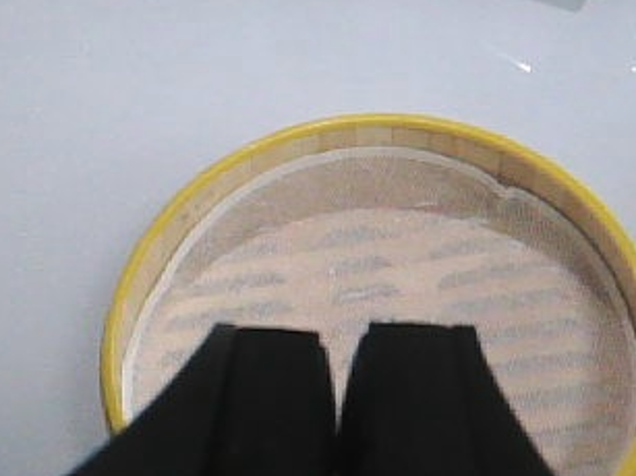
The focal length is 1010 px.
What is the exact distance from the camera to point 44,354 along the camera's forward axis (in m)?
0.483

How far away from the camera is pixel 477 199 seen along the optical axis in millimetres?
483

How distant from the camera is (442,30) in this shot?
595 millimetres

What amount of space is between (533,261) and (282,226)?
11.9 cm

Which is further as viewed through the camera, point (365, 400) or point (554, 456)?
point (554, 456)

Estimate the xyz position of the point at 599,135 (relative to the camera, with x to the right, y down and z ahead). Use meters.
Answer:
(0.151, -0.055, 0.540)

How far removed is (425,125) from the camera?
1.547 feet

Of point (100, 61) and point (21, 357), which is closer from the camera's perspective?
point (21, 357)

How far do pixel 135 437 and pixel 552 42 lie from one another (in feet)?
1.744

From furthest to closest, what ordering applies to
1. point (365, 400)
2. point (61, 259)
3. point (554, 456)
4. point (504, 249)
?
point (61, 259)
point (504, 249)
point (554, 456)
point (365, 400)

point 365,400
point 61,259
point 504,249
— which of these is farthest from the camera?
point 61,259

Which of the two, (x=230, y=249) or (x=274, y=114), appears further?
(x=274, y=114)

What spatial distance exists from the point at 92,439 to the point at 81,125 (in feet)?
0.621

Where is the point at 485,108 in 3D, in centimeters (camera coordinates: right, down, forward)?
(9.3, -7.2, 55.7)

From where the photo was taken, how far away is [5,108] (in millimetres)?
577

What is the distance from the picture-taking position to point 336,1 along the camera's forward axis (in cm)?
61.4

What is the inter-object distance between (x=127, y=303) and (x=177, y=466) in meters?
0.348

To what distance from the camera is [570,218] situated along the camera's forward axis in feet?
1.486

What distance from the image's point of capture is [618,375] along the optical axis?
0.420 meters

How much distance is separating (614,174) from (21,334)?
0.306 m

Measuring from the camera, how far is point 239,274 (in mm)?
475

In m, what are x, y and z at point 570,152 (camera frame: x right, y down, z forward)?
(0.135, -0.046, 0.536)

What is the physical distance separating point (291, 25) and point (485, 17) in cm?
11.7
